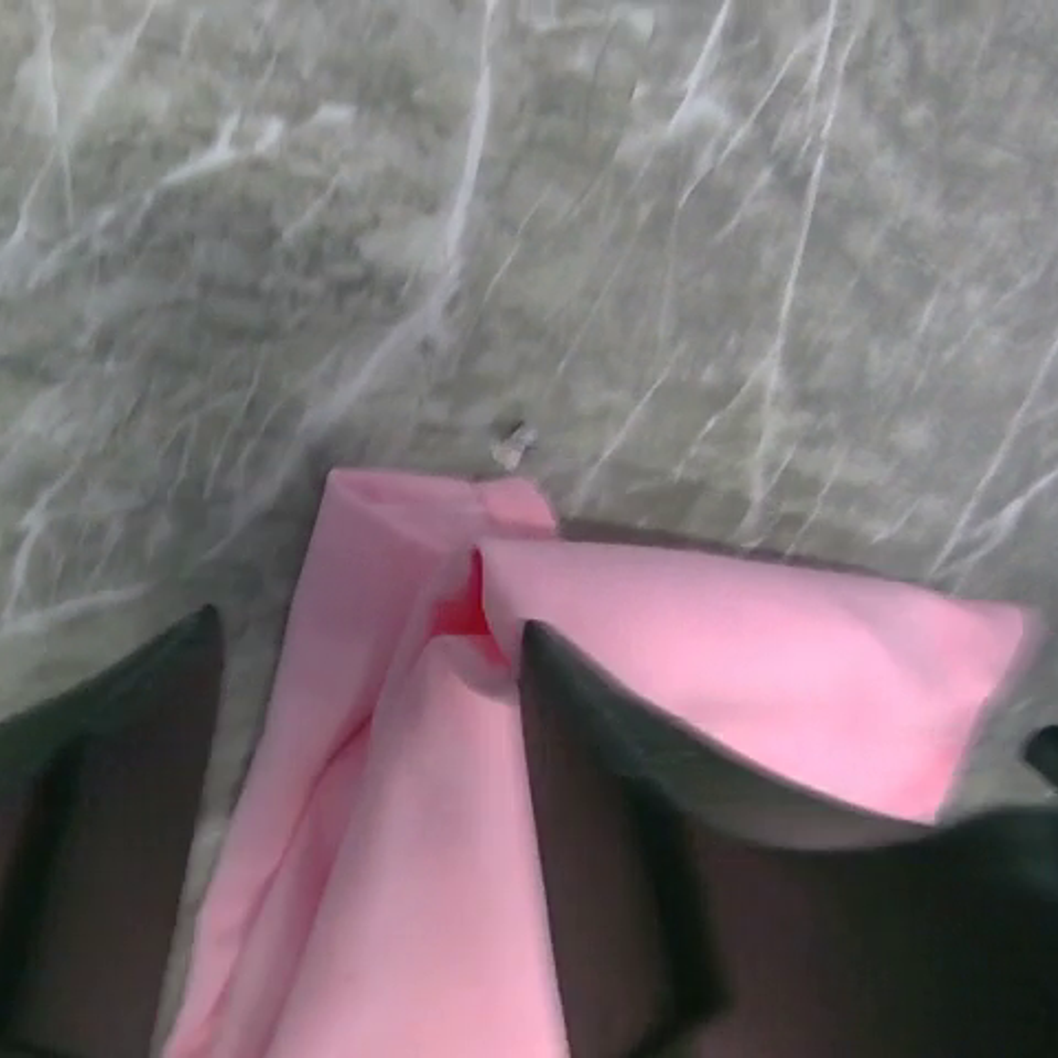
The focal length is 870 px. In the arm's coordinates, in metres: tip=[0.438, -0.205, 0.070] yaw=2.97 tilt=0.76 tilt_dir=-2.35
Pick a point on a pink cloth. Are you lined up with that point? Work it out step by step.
Pink cloth: at (373, 915)
Where the gripper would land if it went straight down: (266, 554)
Offset right in the picture: about 0.013 m
Offset up in the picture: about -0.083 m
Picture right, in the arm's axes = (cos(yaw), sin(yaw)) = (cos(2.97), sin(2.97)) = (-0.985, 0.171)
Picture up, in the arm's axes = (-sin(yaw), cos(yaw)) = (-0.171, -0.985)
Move = offset right * picture right + offset up * picture up = 0.013 * (-0.985, 0.171) + (-0.083) * (-0.171, -0.985) = (0.001, 0.084) m
New position = tip + move = (0.438, -0.205) + (0.001, 0.084) = (0.439, -0.121) m
Length of the move = sqrt(0.001^2 + 0.084^2) = 0.084 m
Lined up (within 0.02 m)? 0.084 >= 0.02, so no
